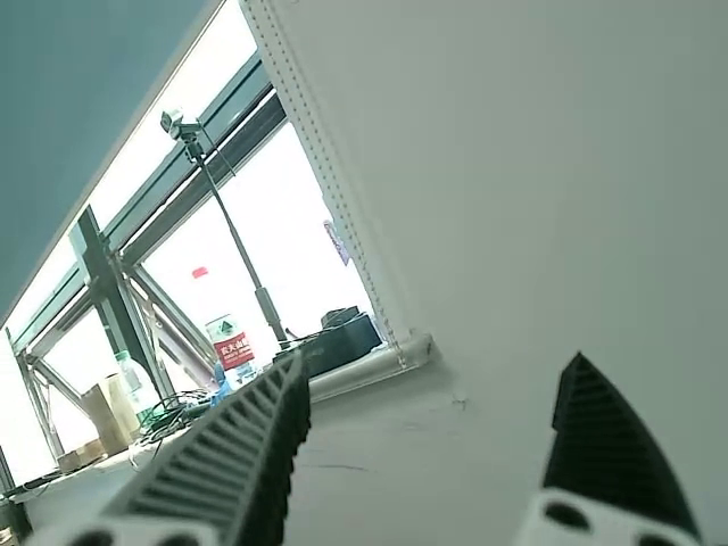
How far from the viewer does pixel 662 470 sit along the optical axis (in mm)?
82

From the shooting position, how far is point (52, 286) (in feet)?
5.438

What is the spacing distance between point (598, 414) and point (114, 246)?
1.411m

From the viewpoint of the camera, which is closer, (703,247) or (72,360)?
(703,247)

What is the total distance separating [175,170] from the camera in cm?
109.8

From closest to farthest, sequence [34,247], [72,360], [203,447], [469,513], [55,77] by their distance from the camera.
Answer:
[203,447] < [469,513] < [55,77] < [34,247] < [72,360]

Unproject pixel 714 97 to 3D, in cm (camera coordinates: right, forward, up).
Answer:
(28.3, 41.1, 14.2)

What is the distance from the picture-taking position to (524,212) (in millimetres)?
525

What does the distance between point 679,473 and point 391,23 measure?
547 millimetres

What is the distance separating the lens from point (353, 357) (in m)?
0.714

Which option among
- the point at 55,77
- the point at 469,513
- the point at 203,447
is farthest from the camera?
the point at 55,77

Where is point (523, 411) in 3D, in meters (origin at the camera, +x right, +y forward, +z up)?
(0.177, 0.563, -0.150)

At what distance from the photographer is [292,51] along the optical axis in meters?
0.666

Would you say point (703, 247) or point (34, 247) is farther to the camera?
point (34, 247)

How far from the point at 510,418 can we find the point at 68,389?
1.790m

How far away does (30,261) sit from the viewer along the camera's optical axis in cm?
117.5

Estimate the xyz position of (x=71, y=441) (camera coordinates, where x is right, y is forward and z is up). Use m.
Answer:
(-1.078, 1.909, -0.622)

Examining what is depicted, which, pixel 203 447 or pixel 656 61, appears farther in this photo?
pixel 656 61

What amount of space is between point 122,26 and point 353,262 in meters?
0.530

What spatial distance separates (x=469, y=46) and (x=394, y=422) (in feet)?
1.520

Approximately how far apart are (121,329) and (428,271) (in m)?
1.065

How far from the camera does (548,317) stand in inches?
20.77

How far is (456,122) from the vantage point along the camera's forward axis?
0.554 m
